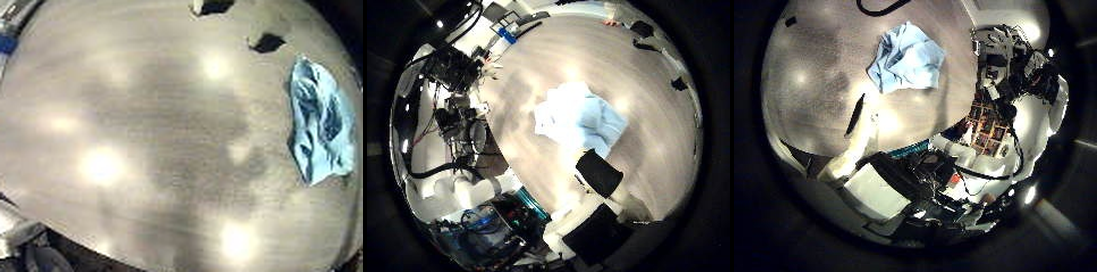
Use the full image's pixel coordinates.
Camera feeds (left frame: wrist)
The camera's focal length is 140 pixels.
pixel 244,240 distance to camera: 7in.
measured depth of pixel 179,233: 7in.
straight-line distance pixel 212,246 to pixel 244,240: 2in.
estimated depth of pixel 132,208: 8in.
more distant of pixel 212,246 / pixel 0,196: Pixel 0,196.
